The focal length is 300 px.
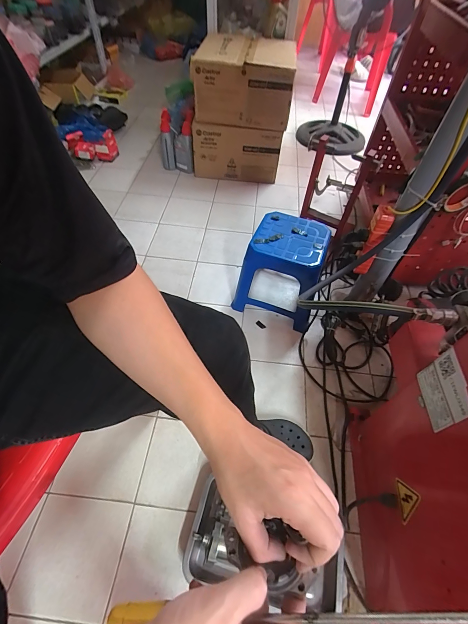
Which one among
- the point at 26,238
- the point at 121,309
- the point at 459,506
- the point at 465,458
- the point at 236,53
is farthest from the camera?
the point at 236,53

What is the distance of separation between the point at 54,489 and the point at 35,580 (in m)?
0.162

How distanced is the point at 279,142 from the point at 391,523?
148.9 cm

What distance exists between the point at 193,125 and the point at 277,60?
1.425 feet

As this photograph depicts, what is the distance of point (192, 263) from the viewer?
3.943ft

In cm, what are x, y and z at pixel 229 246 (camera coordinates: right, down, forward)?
(-1.6, -27.1, 126.2)

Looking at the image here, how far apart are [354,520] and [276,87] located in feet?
4.964

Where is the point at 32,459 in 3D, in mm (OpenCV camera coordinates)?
(-261, 191, 396)

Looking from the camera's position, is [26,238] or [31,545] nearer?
[26,238]

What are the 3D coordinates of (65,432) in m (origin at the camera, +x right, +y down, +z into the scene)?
(-0.202, 0.145, 0.367)

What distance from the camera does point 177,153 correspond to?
156.1 cm

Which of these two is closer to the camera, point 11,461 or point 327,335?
point 11,461

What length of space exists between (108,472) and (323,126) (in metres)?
2.163

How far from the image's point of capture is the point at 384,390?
2.938 feet

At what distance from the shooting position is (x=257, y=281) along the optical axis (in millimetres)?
1159

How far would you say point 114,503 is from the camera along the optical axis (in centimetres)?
70.0

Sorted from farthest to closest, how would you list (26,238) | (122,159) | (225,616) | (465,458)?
1. (122,159)
2. (465,458)
3. (26,238)
4. (225,616)

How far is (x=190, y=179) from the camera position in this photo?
1.585 meters

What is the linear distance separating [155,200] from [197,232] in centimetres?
30.9

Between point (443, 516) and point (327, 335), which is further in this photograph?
point (327, 335)

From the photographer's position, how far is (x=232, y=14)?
5.756ft

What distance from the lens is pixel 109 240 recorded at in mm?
297

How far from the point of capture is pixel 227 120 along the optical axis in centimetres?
137.7
